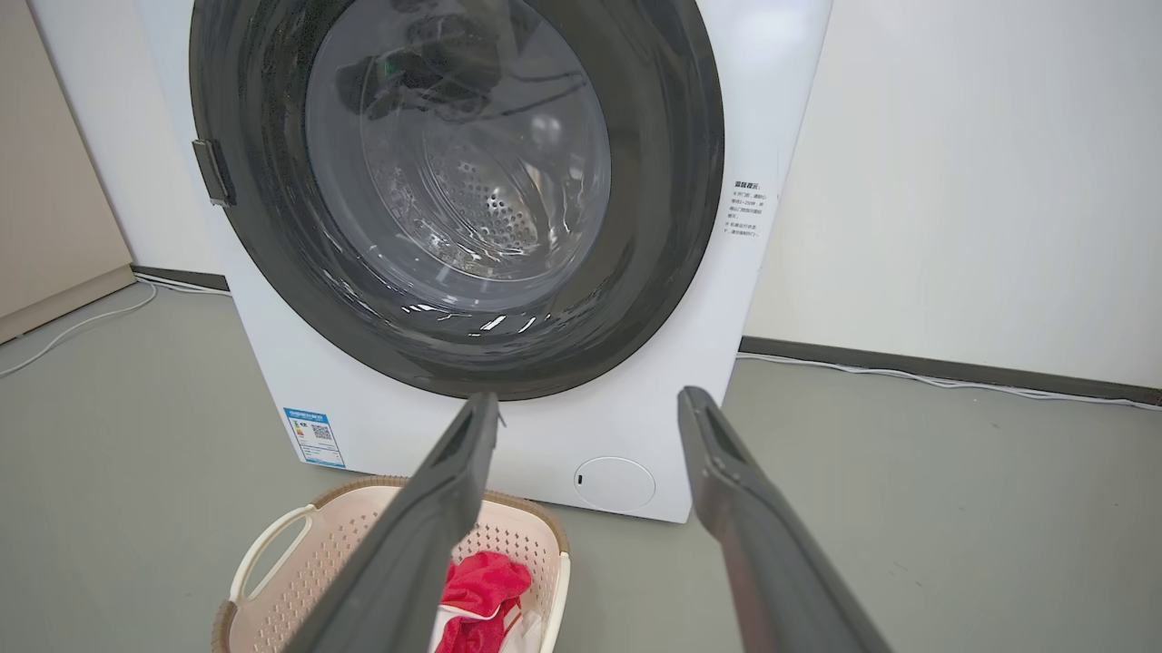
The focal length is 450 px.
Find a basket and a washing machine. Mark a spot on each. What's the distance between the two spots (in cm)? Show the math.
Basket: pixel (518, 531), depth ≈ 53.4 cm
Washing machine: pixel (494, 164), depth ≈ 47.2 cm
Gap across the image ≈ 41.2 cm
Depth gap = 53.4 - 47.2 = 6.2 cm
Total distance = √(gap across the image² + depth gap²) = √(41.2² + 6.2²) = 41.7 cm
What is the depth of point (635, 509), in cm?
68.3
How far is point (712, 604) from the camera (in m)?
0.583
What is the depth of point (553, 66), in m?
0.398
